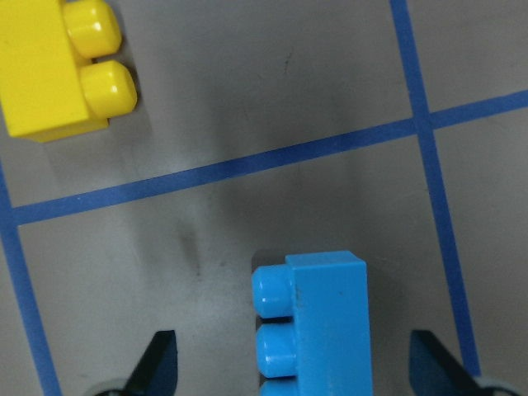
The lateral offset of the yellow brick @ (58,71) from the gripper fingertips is 10.9 cm to the left.
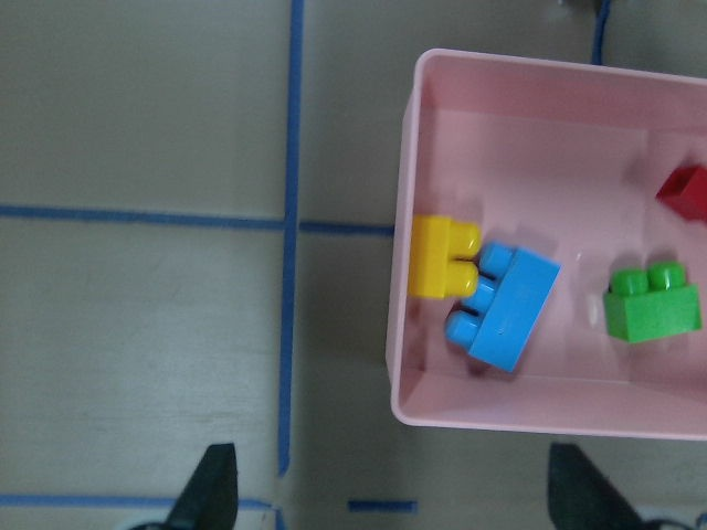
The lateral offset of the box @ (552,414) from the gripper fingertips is 12.3 cm to the right.
